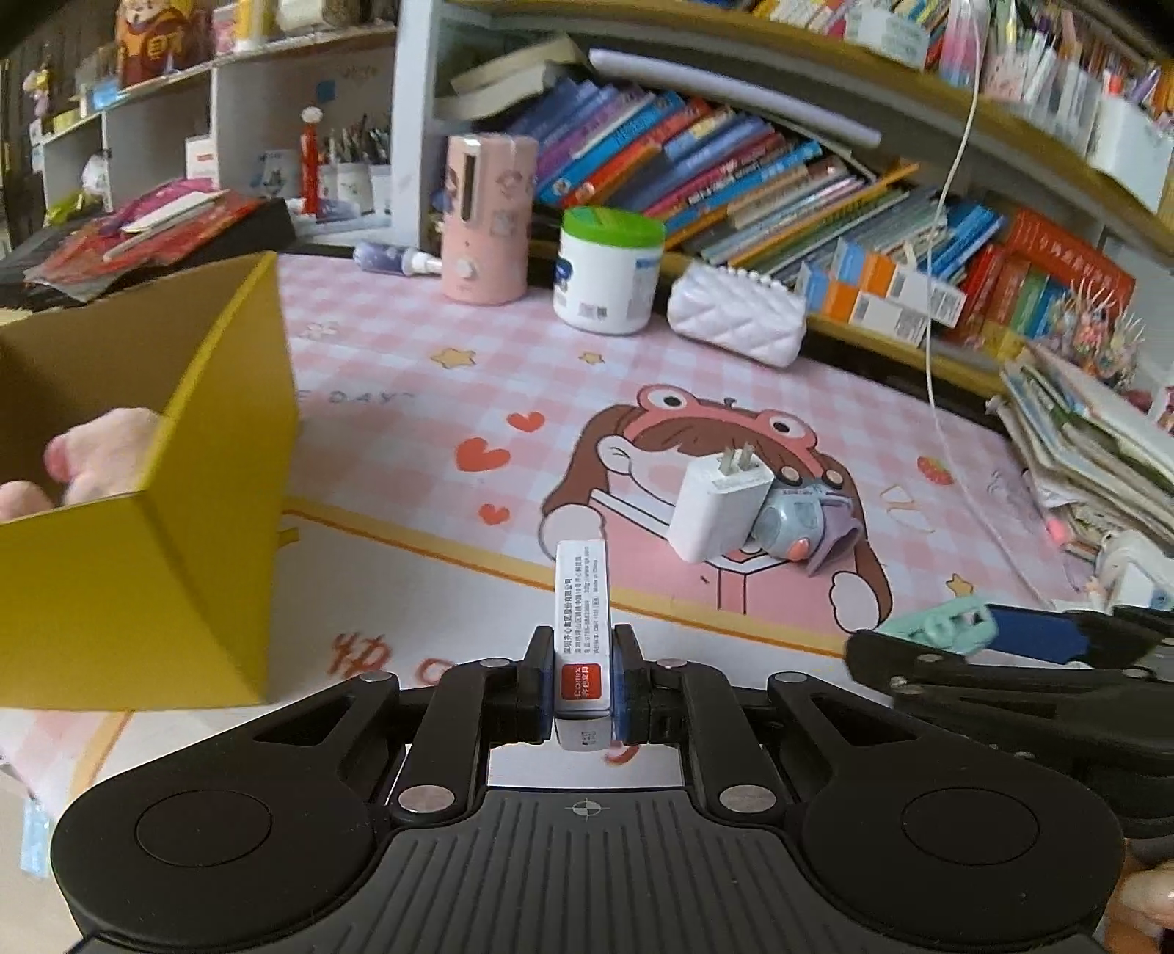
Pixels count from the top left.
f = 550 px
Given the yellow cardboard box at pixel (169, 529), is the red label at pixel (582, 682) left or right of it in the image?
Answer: right
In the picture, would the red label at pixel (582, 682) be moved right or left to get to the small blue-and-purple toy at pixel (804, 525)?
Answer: right
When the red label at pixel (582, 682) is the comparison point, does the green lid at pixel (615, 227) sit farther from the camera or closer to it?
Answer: farther
